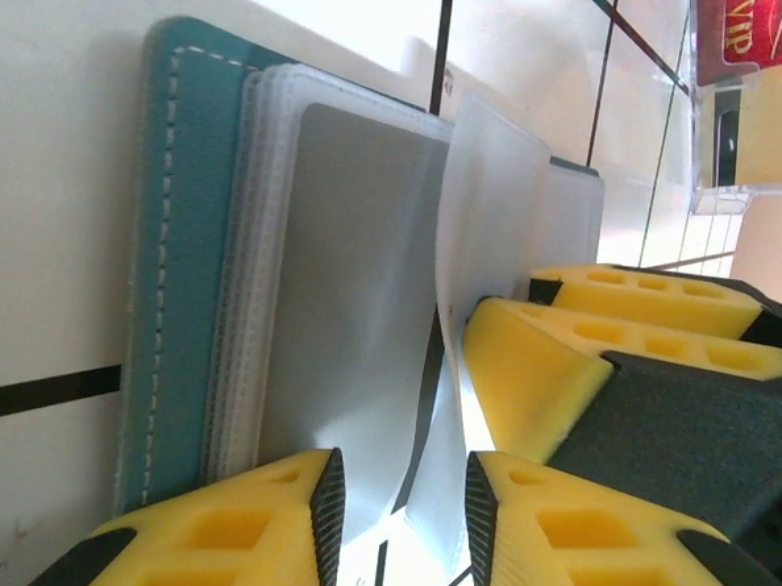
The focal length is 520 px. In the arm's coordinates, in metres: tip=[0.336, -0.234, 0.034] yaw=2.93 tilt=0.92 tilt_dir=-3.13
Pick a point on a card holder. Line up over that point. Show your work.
Card holder: pixel (152, 231)
Where the gripper would land: (328, 436)
Offset right in the image ≈ -0.029 m
Offset up in the image ≈ 0.047 m
Image right, in the arm's axes = (cos(yaw), sin(yaw)) = (cos(2.93), sin(2.93)) = (-0.978, 0.210)
Image up, in the arm's axes = (-sin(yaw), cos(yaw)) = (-0.210, -0.978)
Move = offset right · image right + offset up · image up = -0.029 · (-0.978, 0.210) + 0.047 · (-0.210, -0.978) = (0.018, -0.052) m
Target = tip + move = (0.336, -0.234) + (0.018, -0.052) = (0.354, -0.286) m
Distance to move = √(0.018² + (-0.052)²) = 0.055 m
Lined up before the move (within 0.02 m)? 0.055 ≥ 0.02, so no
